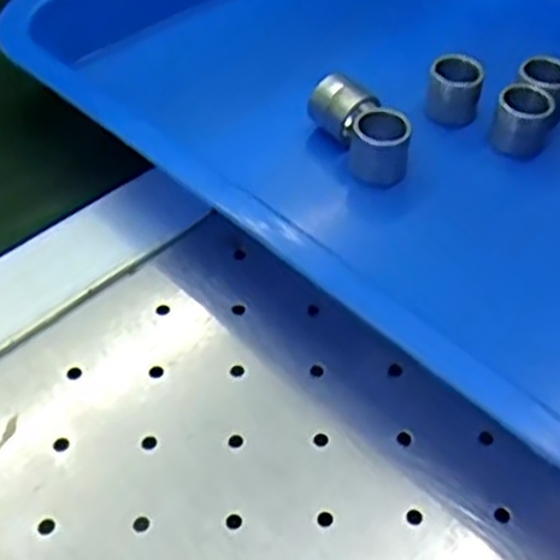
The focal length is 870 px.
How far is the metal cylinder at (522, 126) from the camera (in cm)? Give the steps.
Endpoints: (532, 85), (512, 158)
True size ≈ 3.5 cm
Size in the image = √((532 - 512)² + (158 - 85)²) = 76 px
Distance = focal length × true size / size in the image = 870 × 3.5 / 76 = 40.1 cm
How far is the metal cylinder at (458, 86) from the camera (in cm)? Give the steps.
Endpoints: (454, 53), (454, 128)
True size ≈ 3.5 cm
Size in the image = 128 - 53 = 75 px
Distance = focal length × true size / size in the image = 870 × 3.5 / 75 = 40.6 cm
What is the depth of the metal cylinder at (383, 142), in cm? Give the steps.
Endpoints: (380, 106), (380, 188)
True size ≈ 3.6 cm
Size in the image = 188 - 106 = 82 px
Distance = focal length × true size / size in the image = 870 × 3.6 / 82 = 38.2 cm
